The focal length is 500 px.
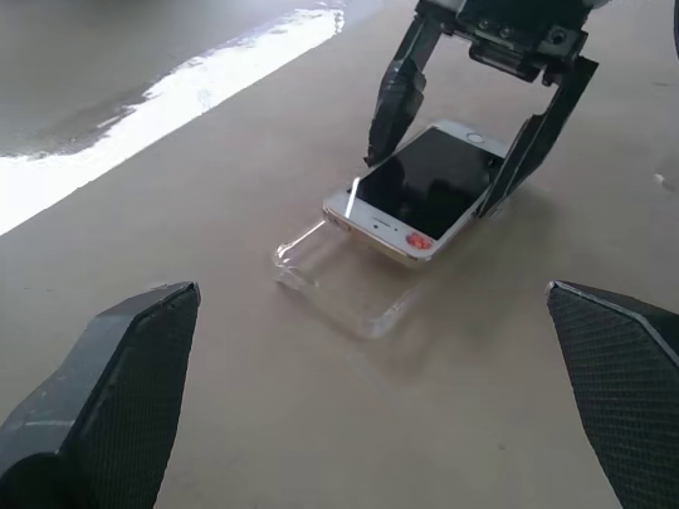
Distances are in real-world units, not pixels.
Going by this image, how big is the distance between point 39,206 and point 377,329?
17.2 cm

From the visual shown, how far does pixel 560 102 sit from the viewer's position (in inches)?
9.04

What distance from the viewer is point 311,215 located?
25.0 centimetres

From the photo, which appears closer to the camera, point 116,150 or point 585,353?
point 585,353

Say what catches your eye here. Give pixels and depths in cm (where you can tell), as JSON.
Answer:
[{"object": "clear plastic phone case", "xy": [347, 278]}, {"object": "dark glossy screen", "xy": [419, 194], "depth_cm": 23.8}]

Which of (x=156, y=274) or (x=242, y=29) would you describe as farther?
(x=242, y=29)

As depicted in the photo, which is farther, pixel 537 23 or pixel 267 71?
pixel 267 71

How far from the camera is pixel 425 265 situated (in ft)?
0.762

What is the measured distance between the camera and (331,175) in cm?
27.5

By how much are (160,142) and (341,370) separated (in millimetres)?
175

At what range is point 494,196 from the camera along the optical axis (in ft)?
0.776

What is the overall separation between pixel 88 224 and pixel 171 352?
0.563ft

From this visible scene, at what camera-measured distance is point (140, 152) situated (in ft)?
0.891

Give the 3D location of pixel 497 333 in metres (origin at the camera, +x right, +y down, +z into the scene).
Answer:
(0.065, 0.033, 0.206)

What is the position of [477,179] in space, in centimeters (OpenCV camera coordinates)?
(6.8, -3.8, 25.0)

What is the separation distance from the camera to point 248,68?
352mm

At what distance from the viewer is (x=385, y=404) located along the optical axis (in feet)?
0.584

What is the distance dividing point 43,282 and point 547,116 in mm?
233
